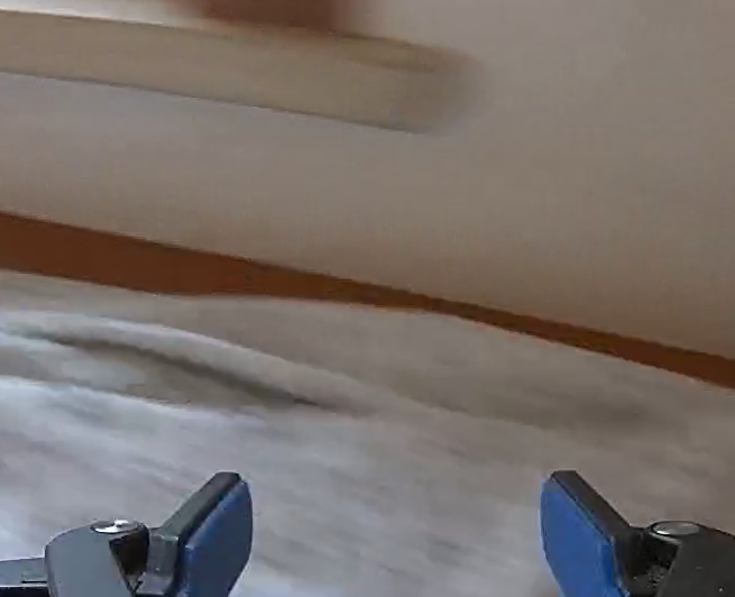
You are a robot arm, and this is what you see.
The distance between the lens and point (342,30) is 30.6 centimeters.
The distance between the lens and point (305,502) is 21.8 centimeters.
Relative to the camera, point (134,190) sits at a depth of 34.0 centimeters.
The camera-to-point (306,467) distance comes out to 22.8 centimeters.
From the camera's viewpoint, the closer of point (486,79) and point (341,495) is point (341,495).
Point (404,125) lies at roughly 30.3 centimeters from the camera.
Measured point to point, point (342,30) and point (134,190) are 10.9 centimeters apart.
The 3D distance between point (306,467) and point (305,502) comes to 1.2 centimeters.
